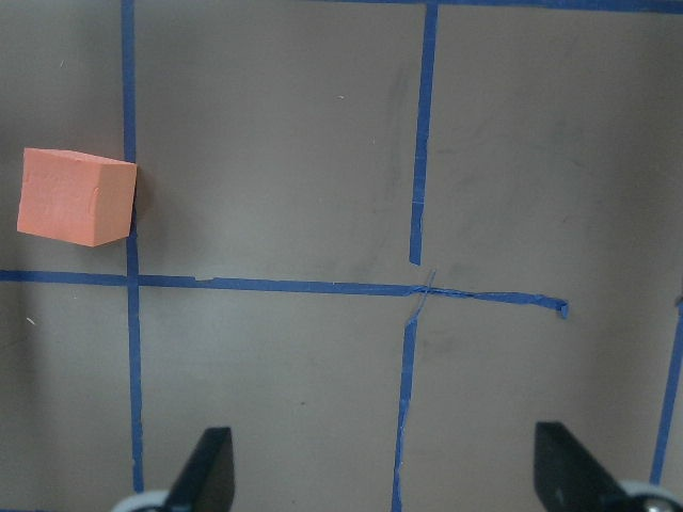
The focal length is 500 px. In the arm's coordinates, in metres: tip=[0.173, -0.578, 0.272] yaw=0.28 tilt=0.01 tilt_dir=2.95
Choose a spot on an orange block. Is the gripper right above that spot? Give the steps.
Orange block: at (77, 194)
Going straight down, the gripper lands at: (363, 292)
Offset right in the picture ~ -0.212 m
Offset up in the picture ~ 0.087 m
Picture right, in the arm's axes = (cos(yaw), sin(yaw)) = (cos(0.28), sin(0.28)) = (0.961, 0.276)
Picture up, in the arm's axes = (-sin(yaw), cos(yaw)) = (-0.276, 0.961)
Move = offset right * picture right + offset up * picture up = -0.212 * (0.961, 0.276) + 0.087 * (-0.276, 0.961) = (-0.228, 0.025) m
New position = tip + move = (0.173, -0.578) + (-0.228, 0.025) = (-0.055, -0.553) m
Distance to move = sqrt((-0.228)**2 + 0.025**2) = 0.229 m
Lined up (within 0.02 m)? 0.229 >= 0.02, so no
